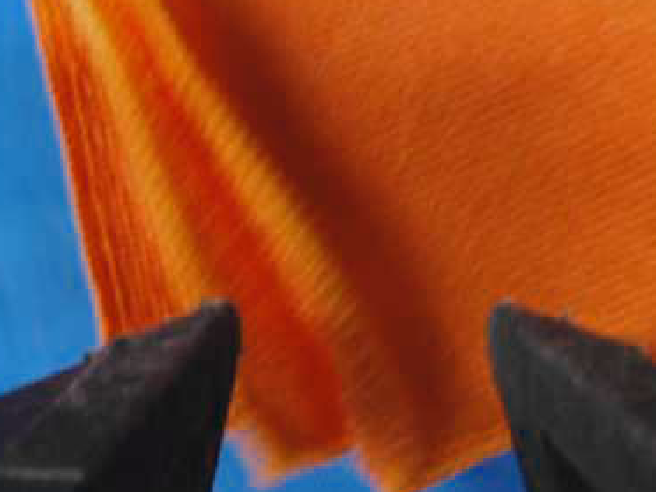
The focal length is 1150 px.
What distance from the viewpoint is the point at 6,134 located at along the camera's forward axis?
0.223m

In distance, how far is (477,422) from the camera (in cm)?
20.2

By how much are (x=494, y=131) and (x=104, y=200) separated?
7.3 centimetres

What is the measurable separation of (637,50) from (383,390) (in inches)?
2.99

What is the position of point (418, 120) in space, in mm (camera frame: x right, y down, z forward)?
(16, -23, 209)

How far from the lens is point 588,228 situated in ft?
0.664

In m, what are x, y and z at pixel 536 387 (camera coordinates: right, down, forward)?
(0.025, 0.017, 0.137)

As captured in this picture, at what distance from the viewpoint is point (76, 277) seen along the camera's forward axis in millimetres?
218

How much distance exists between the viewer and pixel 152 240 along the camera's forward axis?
0.210 m

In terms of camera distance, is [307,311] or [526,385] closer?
[526,385]

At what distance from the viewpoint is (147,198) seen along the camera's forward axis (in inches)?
8.23

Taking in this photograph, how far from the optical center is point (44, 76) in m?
0.223

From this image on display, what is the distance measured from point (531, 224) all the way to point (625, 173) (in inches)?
0.73

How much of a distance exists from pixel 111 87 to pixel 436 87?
59 millimetres

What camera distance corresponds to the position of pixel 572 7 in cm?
20.8

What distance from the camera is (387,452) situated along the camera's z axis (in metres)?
0.200

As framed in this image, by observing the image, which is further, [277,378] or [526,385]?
[277,378]

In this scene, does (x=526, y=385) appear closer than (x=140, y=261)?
Yes

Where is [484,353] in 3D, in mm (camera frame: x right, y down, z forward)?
(28, 19, 203)

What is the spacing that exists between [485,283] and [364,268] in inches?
0.86

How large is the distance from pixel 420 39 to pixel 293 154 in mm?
31
